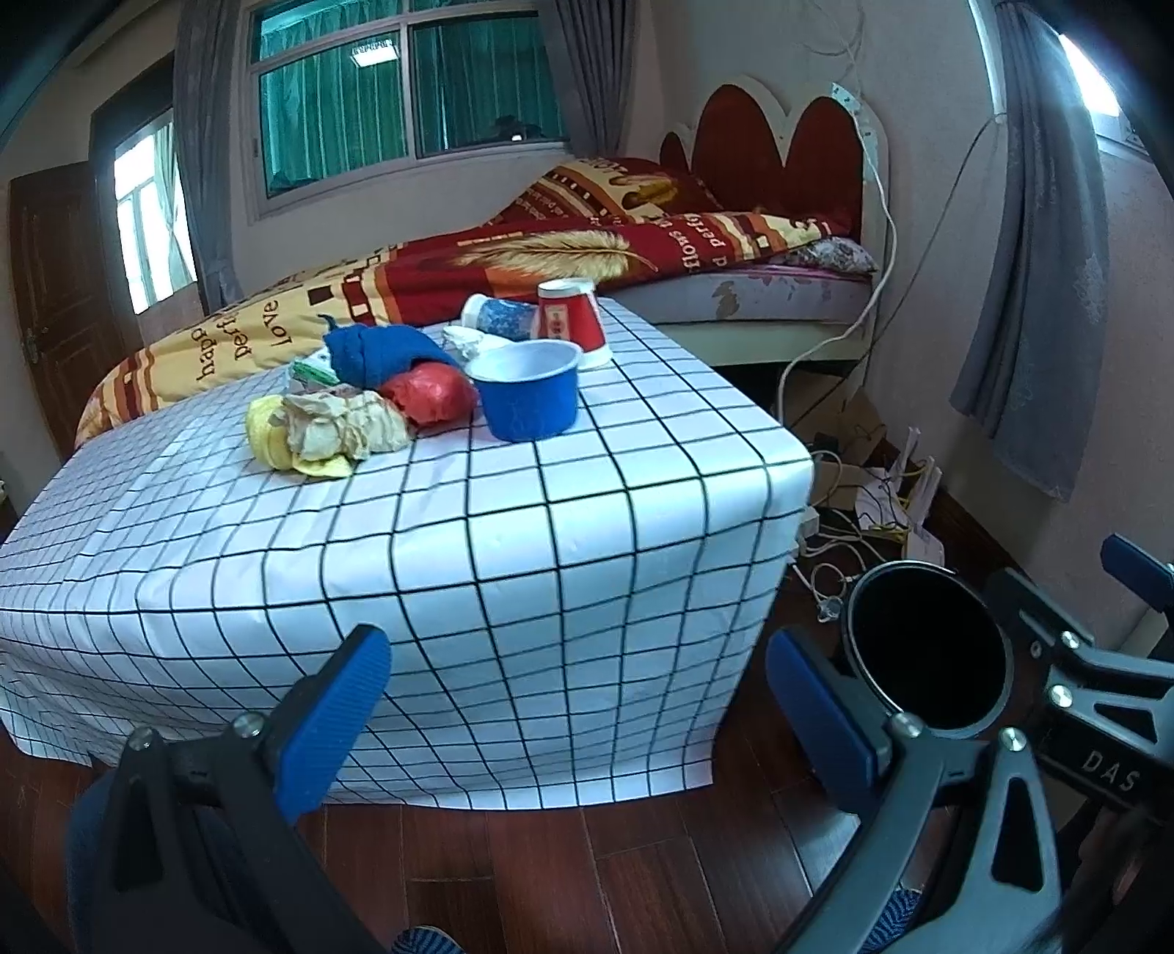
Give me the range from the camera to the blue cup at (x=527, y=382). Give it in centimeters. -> Approximately 28.2 centimeters.
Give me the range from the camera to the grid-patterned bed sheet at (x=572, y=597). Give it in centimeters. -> Approximately 26.7 centimeters.
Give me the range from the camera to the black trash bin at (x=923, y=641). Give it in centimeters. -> Approximately 44.8 centimeters.
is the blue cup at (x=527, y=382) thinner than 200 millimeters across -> Yes.
